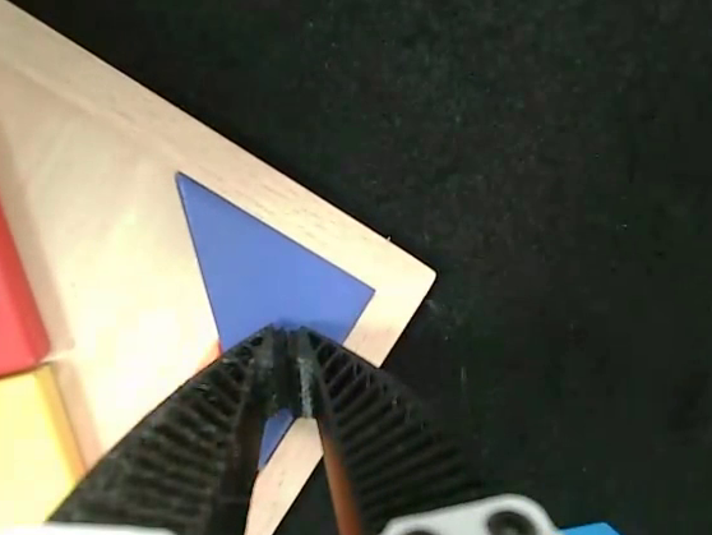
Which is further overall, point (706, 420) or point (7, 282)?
point (706, 420)

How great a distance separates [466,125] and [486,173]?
0.012m

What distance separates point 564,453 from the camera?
0.491 ft

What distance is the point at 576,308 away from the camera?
0.144 metres

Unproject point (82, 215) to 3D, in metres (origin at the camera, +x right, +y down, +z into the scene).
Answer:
(-0.059, -0.011, 0.123)

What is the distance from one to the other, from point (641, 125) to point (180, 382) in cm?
12.2

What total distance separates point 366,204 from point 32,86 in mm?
74

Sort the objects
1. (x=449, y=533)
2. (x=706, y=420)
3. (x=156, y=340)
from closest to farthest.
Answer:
1. (x=449, y=533)
2. (x=156, y=340)
3. (x=706, y=420)

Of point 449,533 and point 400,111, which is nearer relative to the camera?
point 449,533

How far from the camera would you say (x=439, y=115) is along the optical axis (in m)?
0.131

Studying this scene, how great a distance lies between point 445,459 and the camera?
0.093m

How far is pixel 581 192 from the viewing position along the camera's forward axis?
0.139m

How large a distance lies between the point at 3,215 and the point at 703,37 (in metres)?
0.162

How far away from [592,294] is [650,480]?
54 millimetres

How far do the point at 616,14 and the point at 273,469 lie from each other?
5.15 inches

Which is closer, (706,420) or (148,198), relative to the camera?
(148,198)

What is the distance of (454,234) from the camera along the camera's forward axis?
136mm

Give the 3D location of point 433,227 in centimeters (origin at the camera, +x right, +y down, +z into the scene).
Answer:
(1.8, -0.9, 13.5)

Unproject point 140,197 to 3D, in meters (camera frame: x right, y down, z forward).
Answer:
(-0.047, -0.015, 0.124)

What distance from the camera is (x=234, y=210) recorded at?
0.127 m

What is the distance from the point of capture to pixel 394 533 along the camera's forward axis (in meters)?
0.077

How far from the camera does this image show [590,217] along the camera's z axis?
140 millimetres

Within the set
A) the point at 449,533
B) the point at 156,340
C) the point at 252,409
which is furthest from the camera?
the point at 156,340
